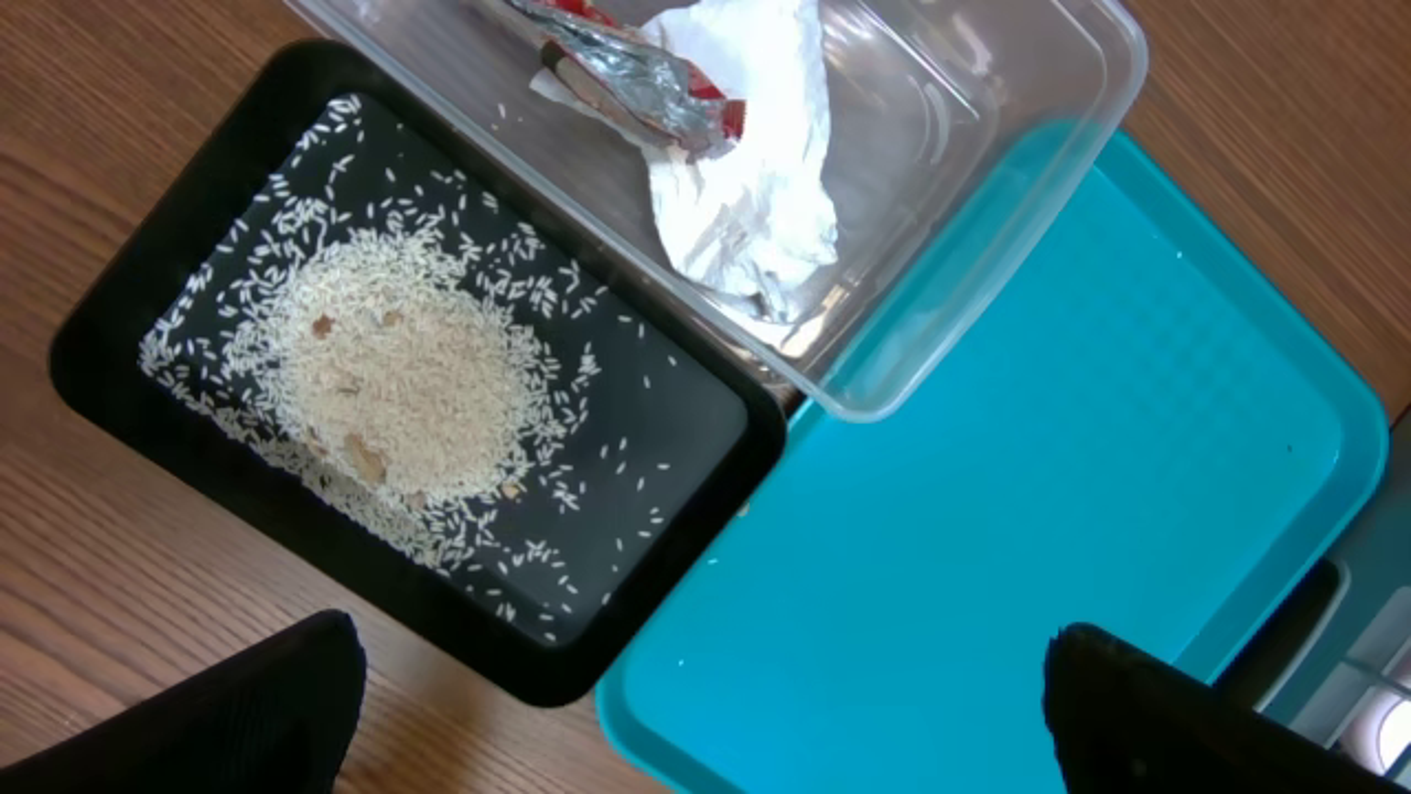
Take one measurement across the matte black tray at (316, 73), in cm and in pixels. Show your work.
True span ≈ 29.5 cm
Opposite edges: (167, 193), (671, 583)
Span in pixels = √((671 − 167)² + (583 − 193)²) = 637 px
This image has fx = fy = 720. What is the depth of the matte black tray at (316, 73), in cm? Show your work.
Depth = focal length × true span ÷ span in pixels = 720 × 29.5 ÷ 637 = 33.3 cm
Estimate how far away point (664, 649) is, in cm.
38.0
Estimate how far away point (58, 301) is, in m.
0.320
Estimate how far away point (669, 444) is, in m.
0.365
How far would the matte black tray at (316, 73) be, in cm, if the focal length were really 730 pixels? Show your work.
Depth = focal length × true span ÷ span in pixels = 730 × 29.5 ÷ 637 = 33.8 cm
